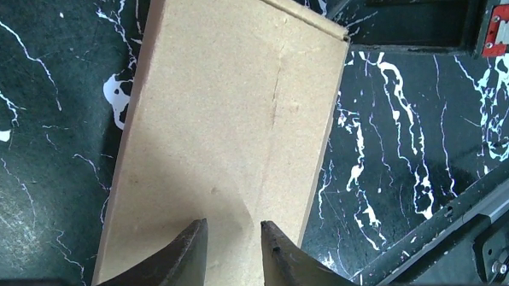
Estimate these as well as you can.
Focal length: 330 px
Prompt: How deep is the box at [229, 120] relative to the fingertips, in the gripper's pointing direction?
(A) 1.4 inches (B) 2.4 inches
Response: (A) 1.4 inches

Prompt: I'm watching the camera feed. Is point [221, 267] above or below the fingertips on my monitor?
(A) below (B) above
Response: (A) below

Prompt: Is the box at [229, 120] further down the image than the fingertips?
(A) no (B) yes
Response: (A) no

